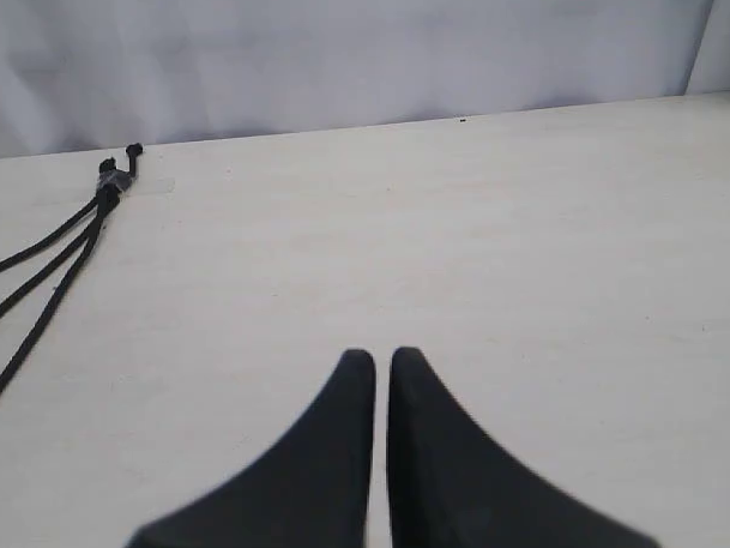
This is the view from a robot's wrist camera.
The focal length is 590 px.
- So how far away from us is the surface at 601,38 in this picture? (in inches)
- 26.1 inches.
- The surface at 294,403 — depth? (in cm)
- 36.1 centimeters.
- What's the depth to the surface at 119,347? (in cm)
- 41.3 centimeters.
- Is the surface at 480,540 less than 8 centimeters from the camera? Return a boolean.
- True
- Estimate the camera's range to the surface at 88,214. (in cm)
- 56.9 centimeters.
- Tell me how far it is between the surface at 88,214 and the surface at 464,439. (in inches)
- 22.3 inches.
